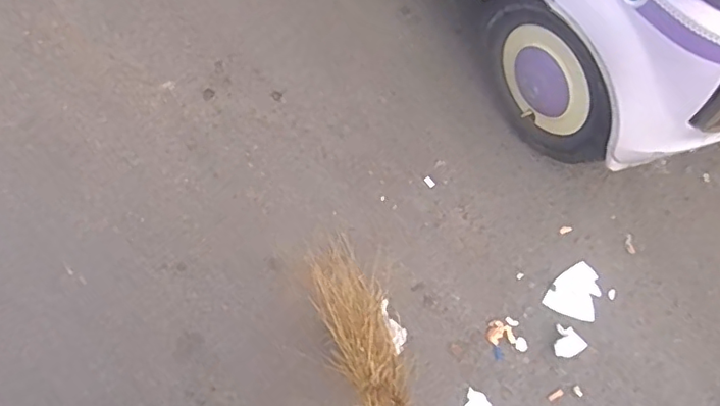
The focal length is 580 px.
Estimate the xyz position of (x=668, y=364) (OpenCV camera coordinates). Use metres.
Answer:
(0.661, 0.346, 1.232)

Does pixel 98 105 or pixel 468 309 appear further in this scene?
pixel 98 105

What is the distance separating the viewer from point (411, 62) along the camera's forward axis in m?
1.50

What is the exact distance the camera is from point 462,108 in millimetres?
1452

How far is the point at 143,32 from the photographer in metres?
1.52

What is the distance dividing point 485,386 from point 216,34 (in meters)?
1.11

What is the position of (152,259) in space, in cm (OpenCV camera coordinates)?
(-46.3, 12.6, 128.3)

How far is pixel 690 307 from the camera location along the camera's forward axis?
1276 mm

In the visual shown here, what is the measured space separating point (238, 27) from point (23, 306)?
85.7 cm

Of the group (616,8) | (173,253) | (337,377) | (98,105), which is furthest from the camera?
(98,105)

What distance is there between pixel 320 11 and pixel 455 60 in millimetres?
384

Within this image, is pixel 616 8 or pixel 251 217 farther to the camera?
pixel 251 217

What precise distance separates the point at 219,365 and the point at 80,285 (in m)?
0.36

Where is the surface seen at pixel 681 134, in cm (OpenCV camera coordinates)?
(57.9, -12.4, 103.5)

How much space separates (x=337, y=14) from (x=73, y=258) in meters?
0.89

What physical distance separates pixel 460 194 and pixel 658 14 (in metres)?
0.58

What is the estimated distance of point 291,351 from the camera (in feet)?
3.93

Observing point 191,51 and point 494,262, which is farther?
point 191,51

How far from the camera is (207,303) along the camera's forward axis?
4.110 ft

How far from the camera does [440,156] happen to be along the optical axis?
1.39 metres

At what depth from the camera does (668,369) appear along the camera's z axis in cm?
122.9

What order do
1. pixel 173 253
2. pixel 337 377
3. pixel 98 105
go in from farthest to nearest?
pixel 98 105 > pixel 173 253 > pixel 337 377

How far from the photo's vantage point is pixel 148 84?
1.46 meters
